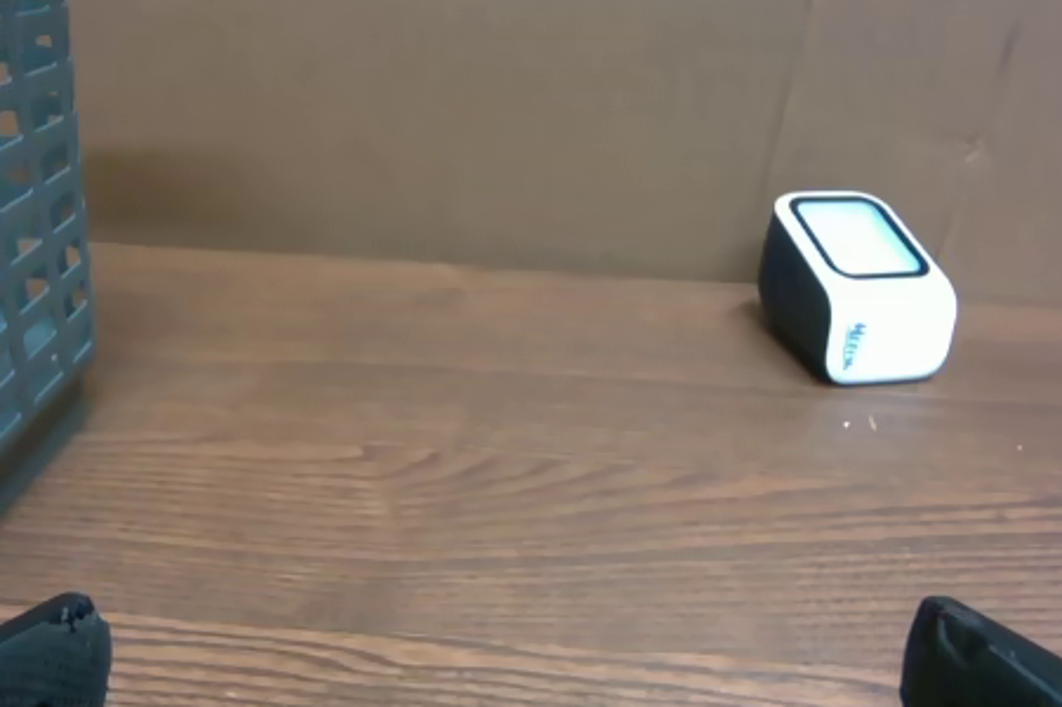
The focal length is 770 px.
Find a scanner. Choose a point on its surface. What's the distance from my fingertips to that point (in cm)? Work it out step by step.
Where the fingertips would meet: pixel (489, 638), depth ≈ 9.5 cm
Scanner: pixel (860, 288), depth ≈ 46.2 cm
Forward = object depth - fingertip depth = 46.2 - 9.5 = 36.7 cm
Right of the fingertips ≈ 22.1 cm
Down from the fingertips ≈ -8.2 cm
Distance = √(forward² + right² + down²) = √(36.7² + 22.1² + (-8.2)²) = 43.6 cm
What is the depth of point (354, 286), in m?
0.585
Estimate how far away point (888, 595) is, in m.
0.332
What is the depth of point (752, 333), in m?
0.544
